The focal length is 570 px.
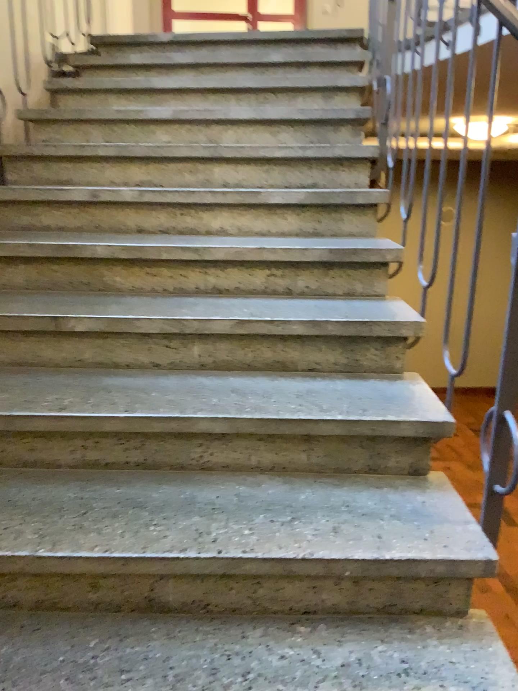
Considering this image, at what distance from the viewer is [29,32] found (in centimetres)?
316

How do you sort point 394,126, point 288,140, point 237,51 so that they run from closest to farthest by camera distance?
point 394,126, point 288,140, point 237,51

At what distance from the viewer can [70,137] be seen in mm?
2535

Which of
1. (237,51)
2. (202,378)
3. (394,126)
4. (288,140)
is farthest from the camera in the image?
(237,51)

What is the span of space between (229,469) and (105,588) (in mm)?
393

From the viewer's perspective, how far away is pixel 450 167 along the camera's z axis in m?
1.43

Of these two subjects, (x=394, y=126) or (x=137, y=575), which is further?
(x=394, y=126)

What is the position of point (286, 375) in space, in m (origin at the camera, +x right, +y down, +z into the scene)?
(0.08, 0.11, 1.64)

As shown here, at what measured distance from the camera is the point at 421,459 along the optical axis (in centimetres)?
140

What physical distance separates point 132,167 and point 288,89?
989mm

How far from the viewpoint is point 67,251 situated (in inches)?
79.4

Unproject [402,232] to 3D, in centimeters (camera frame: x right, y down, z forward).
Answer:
(46, -34, 183)

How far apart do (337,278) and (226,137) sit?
1023 millimetres

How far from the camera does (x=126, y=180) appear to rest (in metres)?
2.33

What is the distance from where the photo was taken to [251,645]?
3.64ft

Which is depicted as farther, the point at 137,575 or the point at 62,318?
the point at 62,318

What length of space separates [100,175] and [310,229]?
92 centimetres

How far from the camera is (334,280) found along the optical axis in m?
1.88

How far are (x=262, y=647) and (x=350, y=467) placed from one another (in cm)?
48

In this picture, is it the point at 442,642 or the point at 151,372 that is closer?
the point at 442,642

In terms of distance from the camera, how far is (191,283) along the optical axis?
1.86 m

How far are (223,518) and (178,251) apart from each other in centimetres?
106

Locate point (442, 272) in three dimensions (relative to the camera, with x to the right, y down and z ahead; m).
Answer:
(0.46, -0.16, 1.44)
